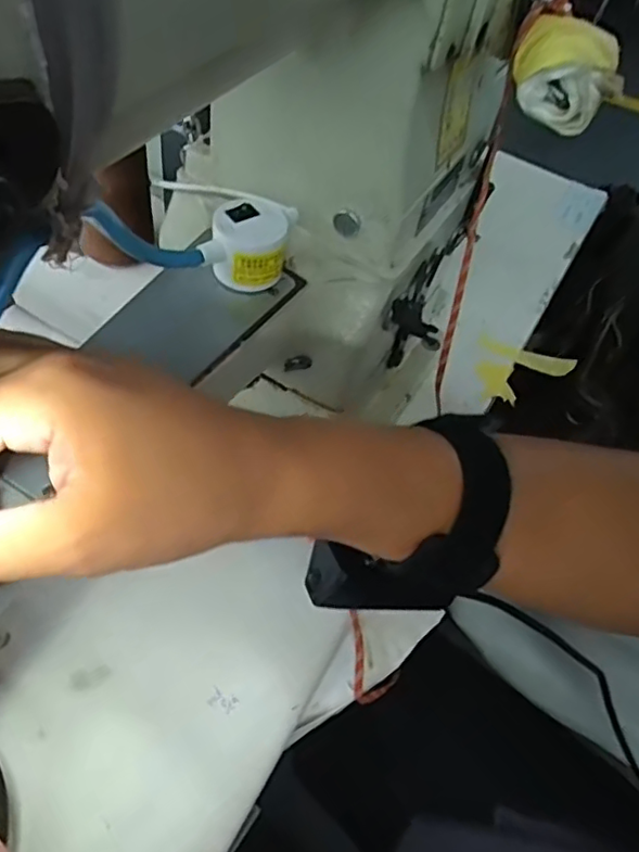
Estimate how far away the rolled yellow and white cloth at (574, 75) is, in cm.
25.4
